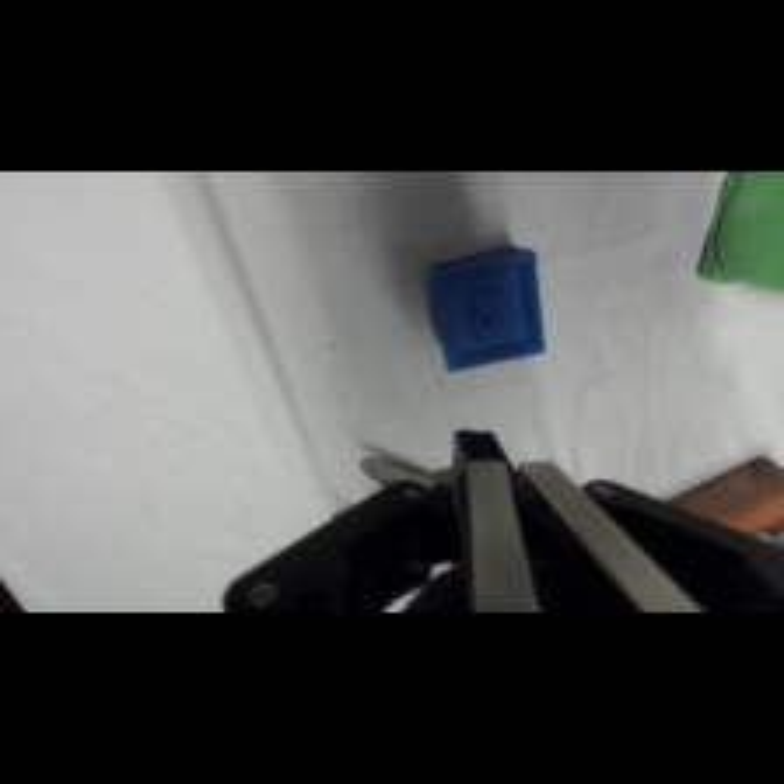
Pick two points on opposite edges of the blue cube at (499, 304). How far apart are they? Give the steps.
True size ≈ 5.8 cm
Edge pixels: (431, 319), (537, 297)
Apparent size = sqrt((537 - 431)^2 + (319 - 297)^2) = 108 px
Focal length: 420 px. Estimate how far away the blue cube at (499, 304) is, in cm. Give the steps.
Depth = focal length * true size / apparent size = 420 * 5.8 / 108 = 22.6 cm
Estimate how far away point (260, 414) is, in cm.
30.8
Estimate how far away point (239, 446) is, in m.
0.318
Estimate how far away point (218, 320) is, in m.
0.285
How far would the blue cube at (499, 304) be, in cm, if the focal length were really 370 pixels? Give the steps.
Depth = focal length * true size / apparent size = 370 * 5.8 / 108 = 19.9 cm
